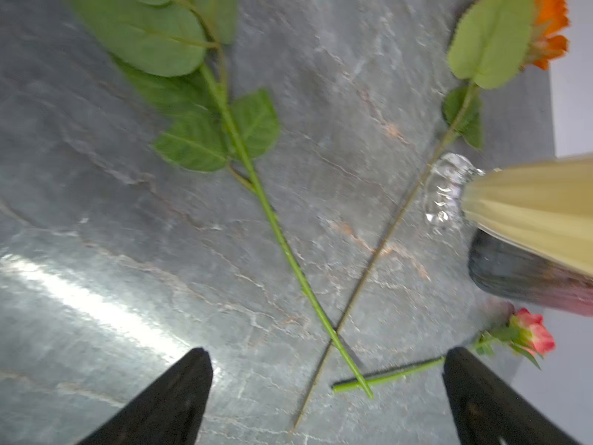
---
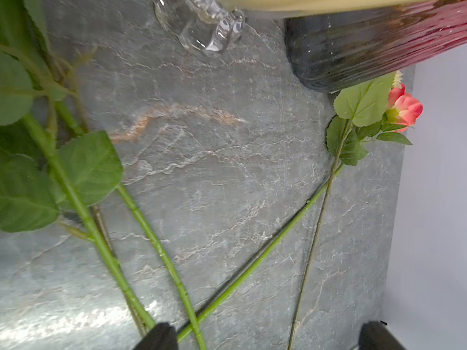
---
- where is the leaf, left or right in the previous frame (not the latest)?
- Right.
